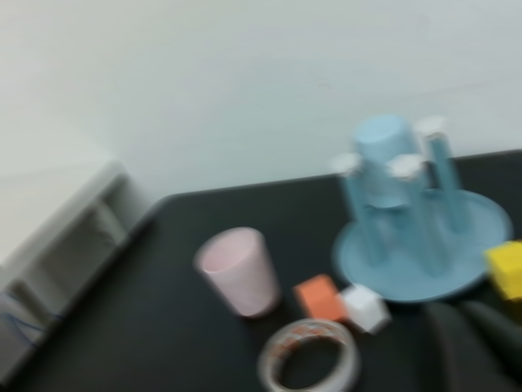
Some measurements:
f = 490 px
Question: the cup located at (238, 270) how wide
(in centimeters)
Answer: It measures about 6.5 centimeters.

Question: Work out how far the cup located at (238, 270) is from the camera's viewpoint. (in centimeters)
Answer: I'd estimate 50.2 centimeters.

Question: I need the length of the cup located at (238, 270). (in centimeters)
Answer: It's 9.9 centimeters long.

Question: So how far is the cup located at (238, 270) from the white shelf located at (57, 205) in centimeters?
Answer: Roughly 53.4 centimeters in a straight line.

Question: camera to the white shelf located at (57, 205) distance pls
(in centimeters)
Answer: Estimated at 90.5 centimeters.

